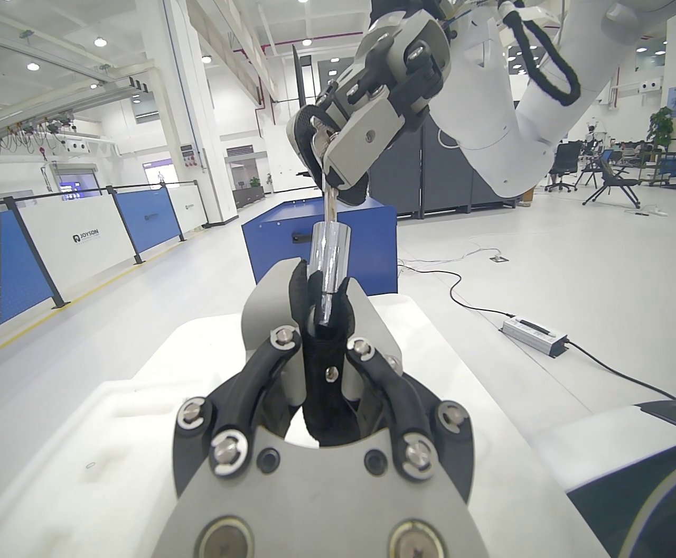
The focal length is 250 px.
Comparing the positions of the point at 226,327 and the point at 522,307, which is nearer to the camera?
the point at 226,327

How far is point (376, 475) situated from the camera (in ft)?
0.186

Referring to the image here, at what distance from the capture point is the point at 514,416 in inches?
35.69

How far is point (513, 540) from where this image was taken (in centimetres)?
19.2

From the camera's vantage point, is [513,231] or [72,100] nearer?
[513,231]

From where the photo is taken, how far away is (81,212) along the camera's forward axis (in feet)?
9.817

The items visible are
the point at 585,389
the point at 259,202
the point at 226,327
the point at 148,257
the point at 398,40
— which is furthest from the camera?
the point at 259,202

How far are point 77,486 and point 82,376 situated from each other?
5.722ft

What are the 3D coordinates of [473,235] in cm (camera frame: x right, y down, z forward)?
(181.1, -57.7, 300.8)

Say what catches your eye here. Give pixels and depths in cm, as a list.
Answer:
- key (331,203): 13.3 cm
- lock (328,254): 12.5 cm

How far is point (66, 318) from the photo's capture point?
7.538 ft

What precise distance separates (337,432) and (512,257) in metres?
2.806

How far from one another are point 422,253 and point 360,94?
9.123 ft

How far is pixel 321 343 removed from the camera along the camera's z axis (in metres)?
0.111

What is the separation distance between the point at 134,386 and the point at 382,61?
0.518 metres

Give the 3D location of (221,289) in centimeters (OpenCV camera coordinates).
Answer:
(-99.7, 6.0, 245.0)

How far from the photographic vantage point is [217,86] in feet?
20.238

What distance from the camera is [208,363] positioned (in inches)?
19.14
